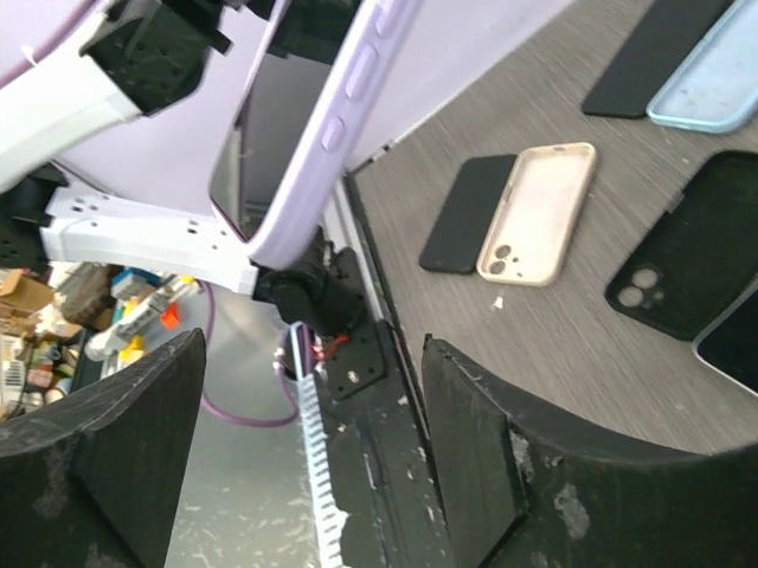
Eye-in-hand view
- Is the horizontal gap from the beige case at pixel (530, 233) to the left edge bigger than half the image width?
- yes
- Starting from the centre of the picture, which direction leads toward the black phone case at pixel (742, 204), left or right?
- right
